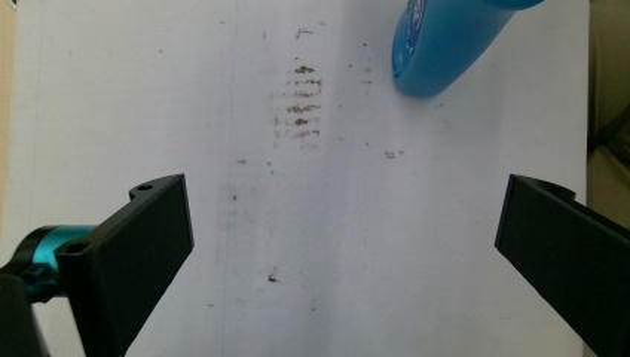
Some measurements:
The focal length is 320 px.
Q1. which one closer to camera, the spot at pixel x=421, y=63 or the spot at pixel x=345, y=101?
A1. The spot at pixel x=421, y=63, by the look of it.

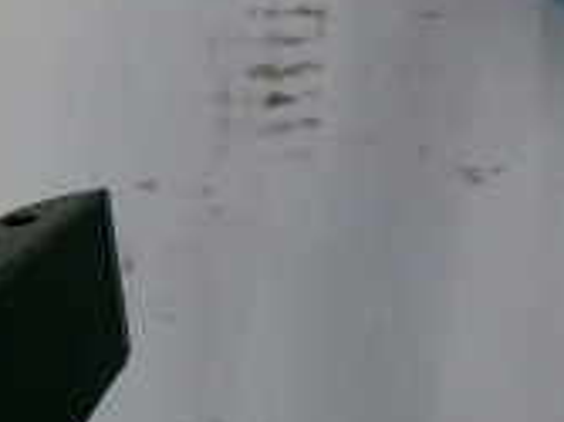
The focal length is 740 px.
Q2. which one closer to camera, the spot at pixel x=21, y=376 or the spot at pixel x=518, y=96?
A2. The spot at pixel x=21, y=376, by the look of it.

